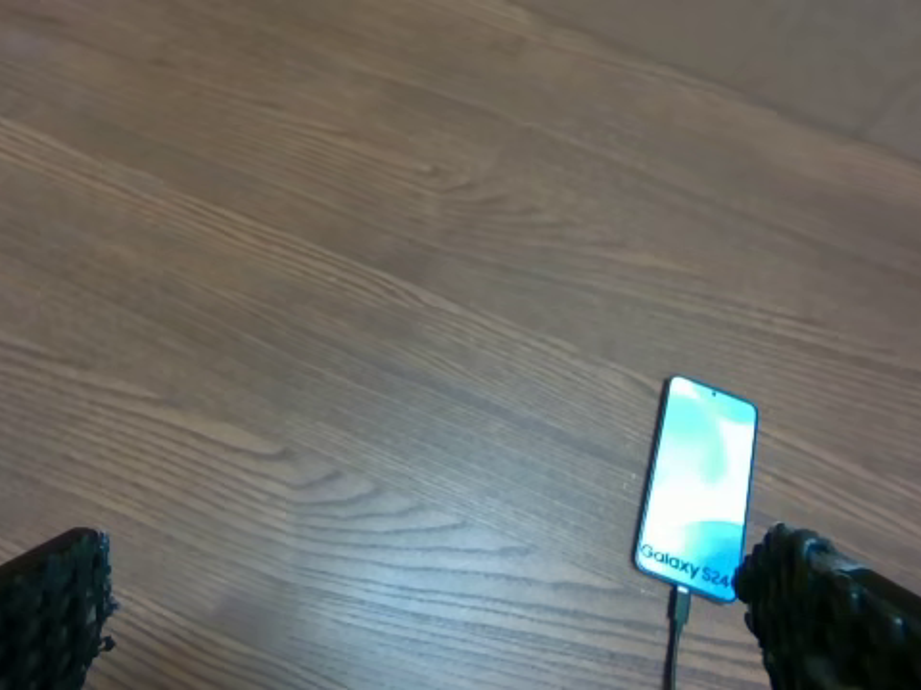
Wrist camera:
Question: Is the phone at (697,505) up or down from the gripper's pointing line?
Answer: Shift down.

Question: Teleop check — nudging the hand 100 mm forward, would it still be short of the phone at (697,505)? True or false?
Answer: true

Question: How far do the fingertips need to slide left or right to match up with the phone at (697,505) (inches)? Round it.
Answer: Around 8 in right.

